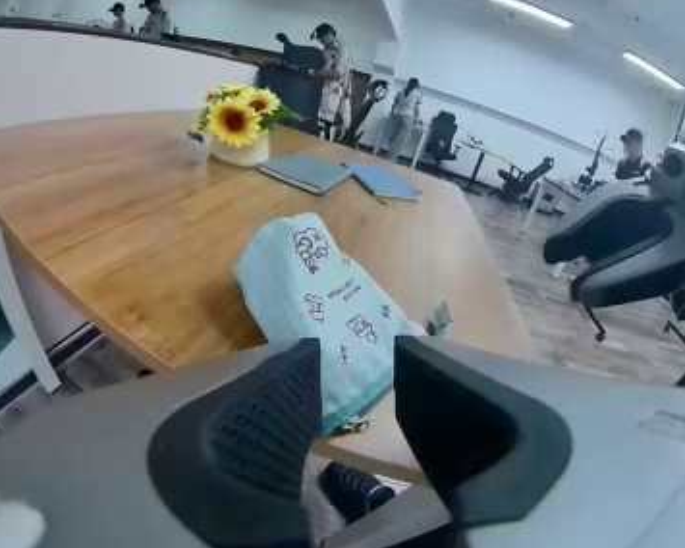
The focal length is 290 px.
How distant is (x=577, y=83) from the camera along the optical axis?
3203mm

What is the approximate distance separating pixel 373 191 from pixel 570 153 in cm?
524.0

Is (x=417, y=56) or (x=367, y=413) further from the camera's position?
(x=417, y=56)

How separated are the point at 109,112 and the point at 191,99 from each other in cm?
33.0

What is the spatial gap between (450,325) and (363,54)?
16.710 feet

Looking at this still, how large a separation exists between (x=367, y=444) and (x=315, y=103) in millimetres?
1702

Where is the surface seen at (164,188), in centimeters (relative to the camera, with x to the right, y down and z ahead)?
(-27.6, -11.9, 40.0)

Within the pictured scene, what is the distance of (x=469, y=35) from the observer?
10.912 ft

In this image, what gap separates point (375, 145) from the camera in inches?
183.13

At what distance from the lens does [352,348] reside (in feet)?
0.770

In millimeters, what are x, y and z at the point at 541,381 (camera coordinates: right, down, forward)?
(49, 30, 66)

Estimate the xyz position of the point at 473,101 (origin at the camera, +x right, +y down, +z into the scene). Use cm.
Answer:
(216.1, -272.9, 387.8)

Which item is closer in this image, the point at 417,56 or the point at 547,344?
the point at 547,344

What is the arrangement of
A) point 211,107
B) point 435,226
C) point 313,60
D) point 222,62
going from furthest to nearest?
point 313,60, point 222,62, point 435,226, point 211,107

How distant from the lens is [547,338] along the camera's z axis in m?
1.710

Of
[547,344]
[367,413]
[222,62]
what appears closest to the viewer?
[367,413]

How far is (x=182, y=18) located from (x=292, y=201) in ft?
21.978

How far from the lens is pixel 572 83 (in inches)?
127.50

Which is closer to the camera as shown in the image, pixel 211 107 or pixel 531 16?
pixel 211 107

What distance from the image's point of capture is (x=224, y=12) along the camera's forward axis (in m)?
3.759

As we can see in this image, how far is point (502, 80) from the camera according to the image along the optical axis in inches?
140.31

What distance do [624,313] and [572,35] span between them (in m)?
4.285

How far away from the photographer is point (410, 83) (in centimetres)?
388.6
